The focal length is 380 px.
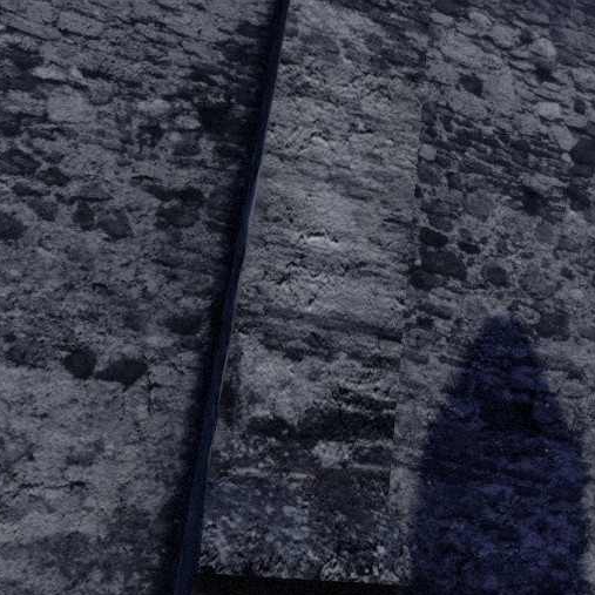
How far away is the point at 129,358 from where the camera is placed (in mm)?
2077

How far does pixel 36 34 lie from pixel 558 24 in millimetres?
4041

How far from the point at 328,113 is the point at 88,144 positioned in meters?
1.56

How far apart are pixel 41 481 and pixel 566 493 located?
3306 millimetres

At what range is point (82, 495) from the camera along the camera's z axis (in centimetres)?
192

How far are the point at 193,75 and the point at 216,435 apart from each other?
2.33 meters

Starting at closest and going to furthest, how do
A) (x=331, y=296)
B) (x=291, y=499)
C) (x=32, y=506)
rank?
(x=291, y=499) < (x=331, y=296) < (x=32, y=506)

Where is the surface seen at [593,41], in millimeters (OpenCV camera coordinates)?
(2525, -2203, 3467)

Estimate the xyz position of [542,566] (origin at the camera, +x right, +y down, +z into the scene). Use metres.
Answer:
(1.59, 1.76, 2.59)

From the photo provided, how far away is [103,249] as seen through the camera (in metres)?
2.12

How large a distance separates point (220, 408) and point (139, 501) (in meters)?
1.28

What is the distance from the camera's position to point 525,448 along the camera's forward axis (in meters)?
2.69

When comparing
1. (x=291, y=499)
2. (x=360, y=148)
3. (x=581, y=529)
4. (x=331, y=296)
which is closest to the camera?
(x=291, y=499)

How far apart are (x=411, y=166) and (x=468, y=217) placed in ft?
4.94

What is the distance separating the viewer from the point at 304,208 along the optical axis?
139 centimetres

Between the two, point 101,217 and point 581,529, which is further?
point 581,529

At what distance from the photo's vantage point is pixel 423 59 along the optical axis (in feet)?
5.55

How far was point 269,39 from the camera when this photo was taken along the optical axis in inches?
99.4

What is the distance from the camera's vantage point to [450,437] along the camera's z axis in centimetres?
255

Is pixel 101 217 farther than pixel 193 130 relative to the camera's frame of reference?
No

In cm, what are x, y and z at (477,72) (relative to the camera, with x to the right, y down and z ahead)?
(139, -176, 307)

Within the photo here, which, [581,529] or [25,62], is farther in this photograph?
[581,529]

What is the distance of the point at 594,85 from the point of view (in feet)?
11.1
